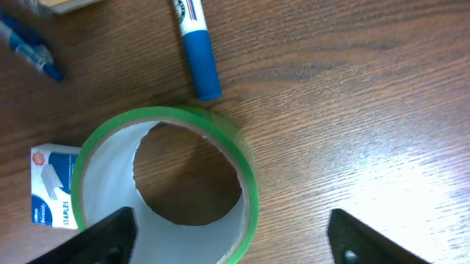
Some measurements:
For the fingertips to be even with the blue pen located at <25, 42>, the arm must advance 3.3 inches.
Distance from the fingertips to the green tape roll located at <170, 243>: 2.7 inches.
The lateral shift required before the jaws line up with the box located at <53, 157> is 4.4 inches to the left.
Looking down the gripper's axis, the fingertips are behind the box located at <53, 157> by 2.1 inches.
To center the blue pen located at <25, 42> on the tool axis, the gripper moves 5.1 inches to the left and 2.4 inches up.
